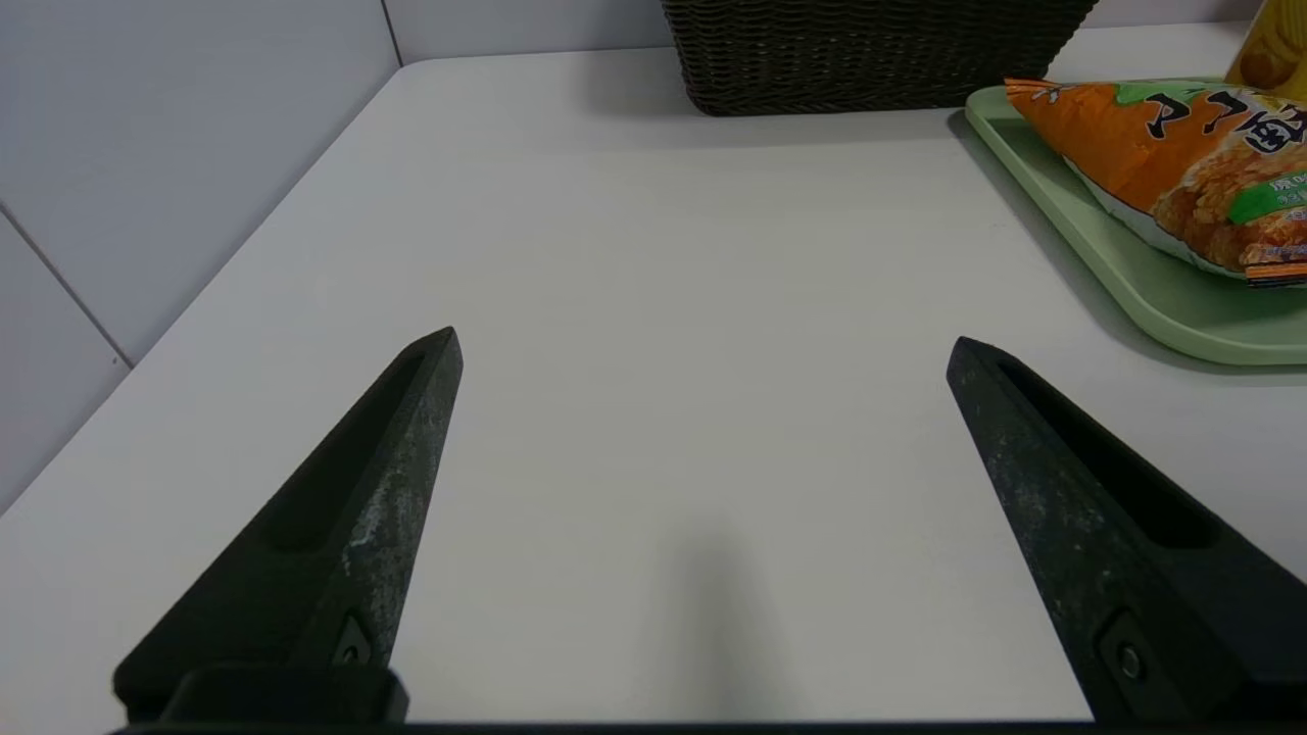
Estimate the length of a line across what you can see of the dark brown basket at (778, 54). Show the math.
Real span ≈ 23.7 cm
Edge pixels: (680, 57), (1053, 57)
Apparent span = 1053 - 680 = 373 px
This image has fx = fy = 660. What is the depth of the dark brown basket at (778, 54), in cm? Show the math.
Depth = focal length × real span / apparent span = 660 × 23.7 / 373 = 41.9 cm
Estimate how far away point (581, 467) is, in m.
0.232
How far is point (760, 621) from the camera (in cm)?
18.7
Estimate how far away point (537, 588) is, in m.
0.199
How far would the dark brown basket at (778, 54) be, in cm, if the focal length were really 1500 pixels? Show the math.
Depth = focal length × real span / apparent span = 1500 × 23.7 / 373 = 95.3 cm
